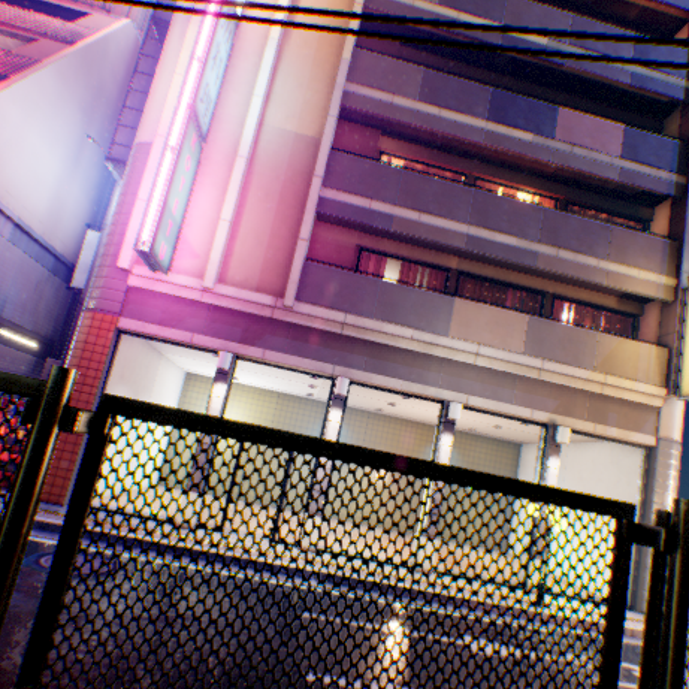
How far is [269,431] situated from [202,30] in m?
12.6

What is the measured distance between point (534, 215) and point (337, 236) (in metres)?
5.44

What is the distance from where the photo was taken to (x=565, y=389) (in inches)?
491

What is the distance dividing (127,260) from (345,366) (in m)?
5.76

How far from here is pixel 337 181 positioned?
12.8m

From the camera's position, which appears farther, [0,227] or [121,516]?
[0,227]

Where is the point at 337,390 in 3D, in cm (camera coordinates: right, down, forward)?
(-18, 115, 1147)

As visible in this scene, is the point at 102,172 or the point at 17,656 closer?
the point at 17,656

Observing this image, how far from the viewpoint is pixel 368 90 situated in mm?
13529

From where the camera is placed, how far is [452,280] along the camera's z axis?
14193mm

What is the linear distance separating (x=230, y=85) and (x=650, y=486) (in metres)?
15.3

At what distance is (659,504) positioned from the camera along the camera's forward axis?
1198cm

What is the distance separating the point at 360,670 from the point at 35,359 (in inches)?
636

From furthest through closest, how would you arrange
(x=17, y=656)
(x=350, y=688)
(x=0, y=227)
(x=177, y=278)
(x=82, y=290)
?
1. (x=82, y=290)
2. (x=0, y=227)
3. (x=177, y=278)
4. (x=350, y=688)
5. (x=17, y=656)

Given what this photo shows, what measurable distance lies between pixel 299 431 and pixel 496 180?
37.0 feet

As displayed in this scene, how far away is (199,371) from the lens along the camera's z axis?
17917 millimetres

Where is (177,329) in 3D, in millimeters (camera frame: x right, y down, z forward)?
(-4049, -317, 11739)

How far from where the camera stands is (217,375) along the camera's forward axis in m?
11.6

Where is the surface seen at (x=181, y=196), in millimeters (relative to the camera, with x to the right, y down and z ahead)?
(-3773, -3381, 11502)

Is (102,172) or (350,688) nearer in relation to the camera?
(350,688)

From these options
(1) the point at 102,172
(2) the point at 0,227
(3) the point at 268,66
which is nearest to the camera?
(3) the point at 268,66

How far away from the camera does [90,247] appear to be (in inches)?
670

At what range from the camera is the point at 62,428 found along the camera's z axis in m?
1.58
